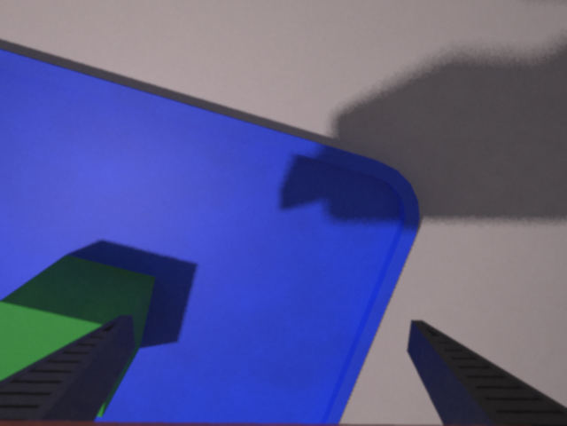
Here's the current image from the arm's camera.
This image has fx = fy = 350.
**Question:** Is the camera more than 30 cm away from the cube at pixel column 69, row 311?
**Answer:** no

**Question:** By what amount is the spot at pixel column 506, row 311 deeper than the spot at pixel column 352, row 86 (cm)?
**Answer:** 3.8

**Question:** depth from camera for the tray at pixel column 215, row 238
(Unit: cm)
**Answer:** 18.0

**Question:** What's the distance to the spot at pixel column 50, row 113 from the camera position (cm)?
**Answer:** 16.0

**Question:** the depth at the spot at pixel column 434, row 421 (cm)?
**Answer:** 22.4

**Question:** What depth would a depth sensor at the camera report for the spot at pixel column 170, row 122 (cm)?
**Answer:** 16.3

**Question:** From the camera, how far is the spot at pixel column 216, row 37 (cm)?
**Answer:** 15.7

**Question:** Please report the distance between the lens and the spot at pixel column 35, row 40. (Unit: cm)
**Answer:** 15.4

